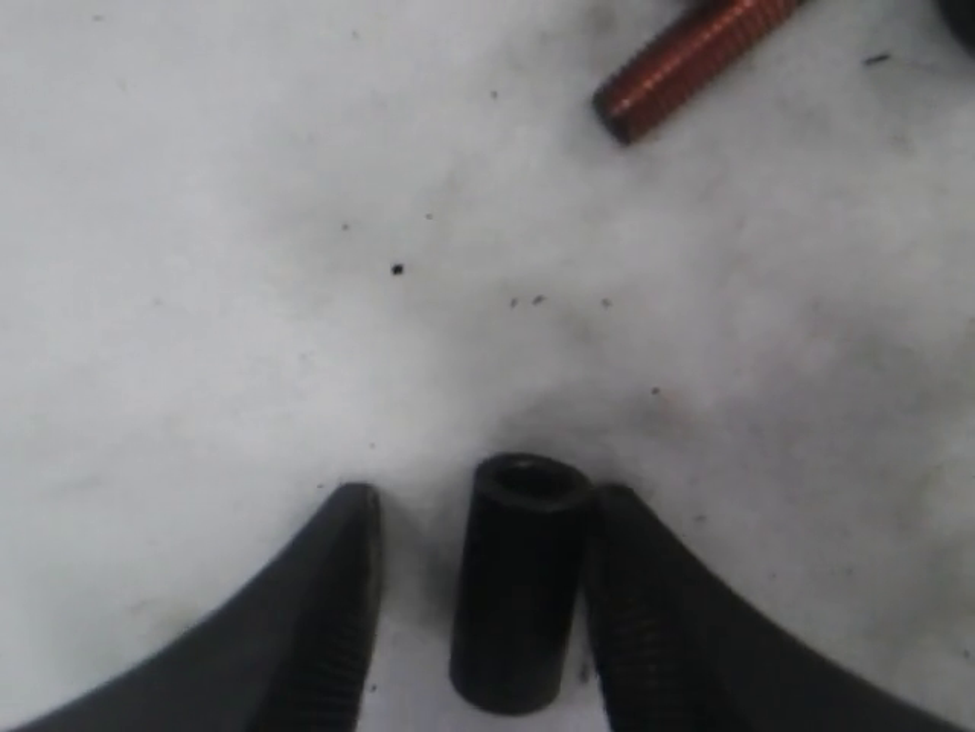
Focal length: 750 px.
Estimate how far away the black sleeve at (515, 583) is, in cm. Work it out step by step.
True size ~ 1.7 cm
Endpoints: (458, 575), (576, 593)
Size in pixels = sqrt((576 - 458)**2 + (593 - 575)**2) = 119 px
Distance = focal length * true size / size in pixels = 750 * 1.7 / 119 = 10.7 cm
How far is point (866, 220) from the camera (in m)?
0.106
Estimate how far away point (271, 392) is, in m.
0.111
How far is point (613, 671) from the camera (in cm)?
10.2
